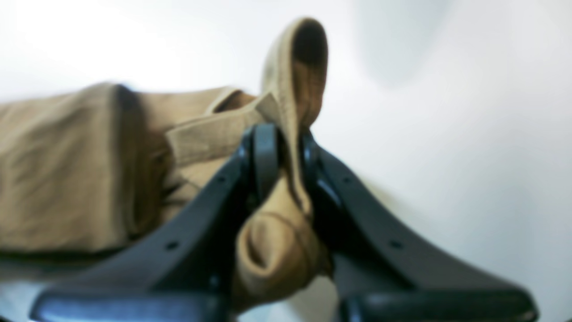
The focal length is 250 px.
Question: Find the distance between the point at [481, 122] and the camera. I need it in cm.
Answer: 25 cm.

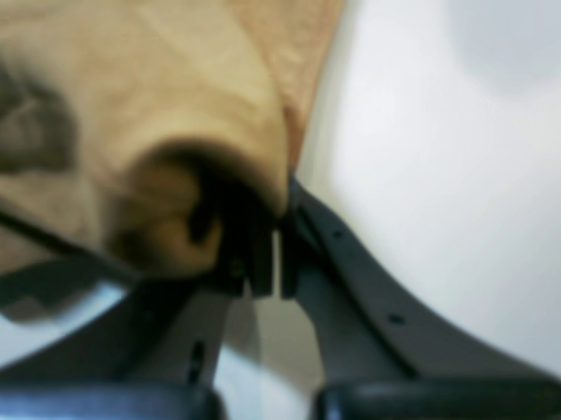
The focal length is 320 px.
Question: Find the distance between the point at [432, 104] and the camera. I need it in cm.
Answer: 15 cm.

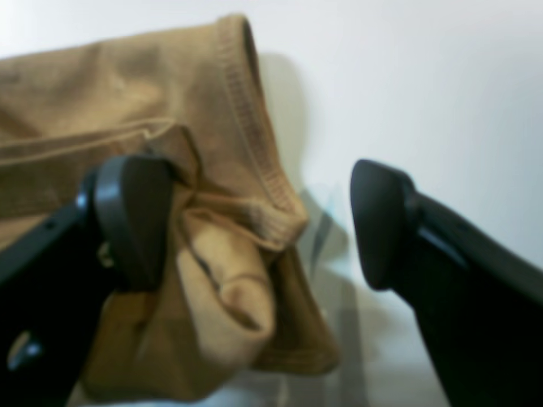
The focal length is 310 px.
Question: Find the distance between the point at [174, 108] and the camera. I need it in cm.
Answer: 9 cm.

